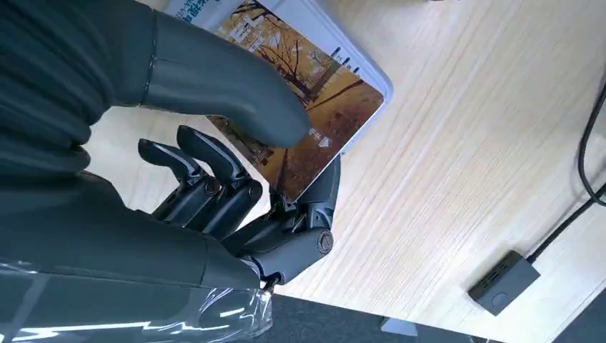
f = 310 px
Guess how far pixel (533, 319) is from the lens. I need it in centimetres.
Depth: 40.5 centimetres.
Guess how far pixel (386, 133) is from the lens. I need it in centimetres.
Depth: 23.1 centimetres.
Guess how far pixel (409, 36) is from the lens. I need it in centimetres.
Depth: 20.5 centimetres.
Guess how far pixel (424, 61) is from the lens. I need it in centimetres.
Depth: 21.5 centimetres.
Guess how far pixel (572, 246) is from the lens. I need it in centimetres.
Depth: 36.2 centimetres.
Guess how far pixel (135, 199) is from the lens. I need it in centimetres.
Depth: 20.7 centimetres.
